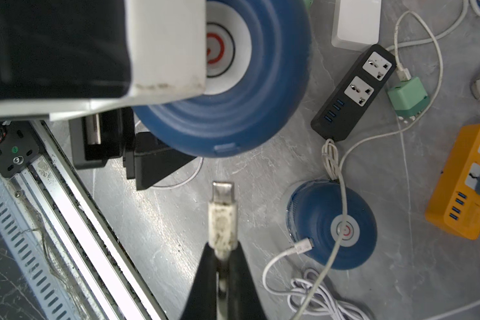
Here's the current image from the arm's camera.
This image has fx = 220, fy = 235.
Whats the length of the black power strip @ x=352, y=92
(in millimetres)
approx. 163 mm
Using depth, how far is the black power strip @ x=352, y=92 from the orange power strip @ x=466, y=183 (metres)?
approx. 0.196 m
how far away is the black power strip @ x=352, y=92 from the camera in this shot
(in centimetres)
approx. 33.1 cm
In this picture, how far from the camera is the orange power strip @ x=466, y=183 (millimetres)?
approx. 307 mm
